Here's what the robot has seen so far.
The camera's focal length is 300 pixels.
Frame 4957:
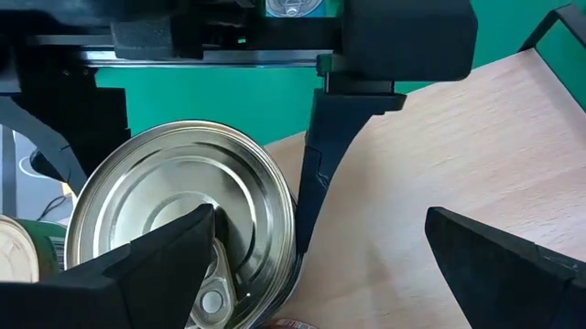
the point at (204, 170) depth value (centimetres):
11.8
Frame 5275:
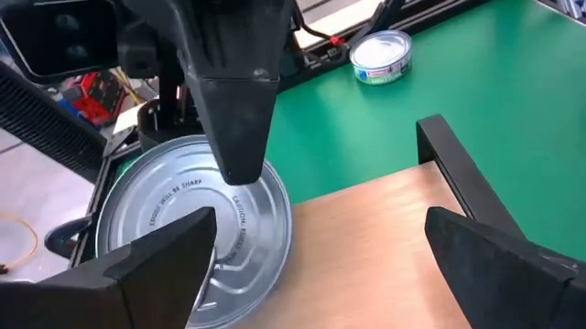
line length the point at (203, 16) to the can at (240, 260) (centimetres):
10.3
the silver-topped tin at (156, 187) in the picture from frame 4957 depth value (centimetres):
11.7
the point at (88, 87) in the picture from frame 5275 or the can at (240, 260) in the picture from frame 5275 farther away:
point at (88, 87) in the picture from frame 5275
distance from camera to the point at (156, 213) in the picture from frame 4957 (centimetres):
11.6
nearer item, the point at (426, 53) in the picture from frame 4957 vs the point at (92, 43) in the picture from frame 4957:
point at (426, 53) in the picture from frame 4957
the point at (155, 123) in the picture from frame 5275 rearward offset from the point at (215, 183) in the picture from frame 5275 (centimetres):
3.8
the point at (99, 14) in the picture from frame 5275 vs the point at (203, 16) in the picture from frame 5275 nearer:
point at (203, 16) in the picture from frame 5275
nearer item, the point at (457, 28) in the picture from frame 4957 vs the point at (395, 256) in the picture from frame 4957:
point at (457, 28) in the picture from frame 4957
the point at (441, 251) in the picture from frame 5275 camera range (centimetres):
9.7
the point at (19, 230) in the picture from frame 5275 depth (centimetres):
208.6
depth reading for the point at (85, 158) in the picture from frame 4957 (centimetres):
11.9
